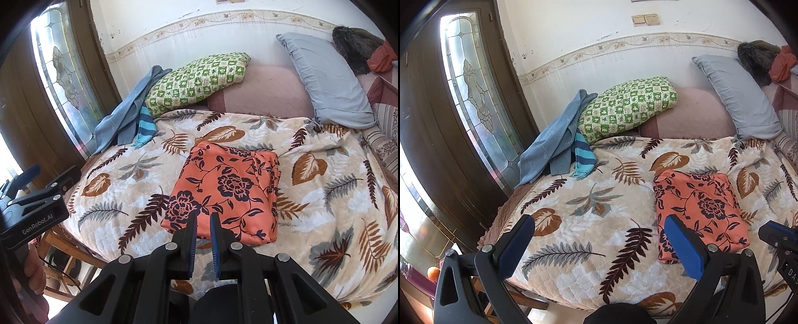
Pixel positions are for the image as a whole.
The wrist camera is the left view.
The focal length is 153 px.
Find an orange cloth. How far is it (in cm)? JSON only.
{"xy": [226, 192], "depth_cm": 31.5}
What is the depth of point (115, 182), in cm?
46.6
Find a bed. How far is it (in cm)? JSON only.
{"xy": [323, 199], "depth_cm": 26.2}
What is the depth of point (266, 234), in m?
0.233
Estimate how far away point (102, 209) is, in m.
0.397
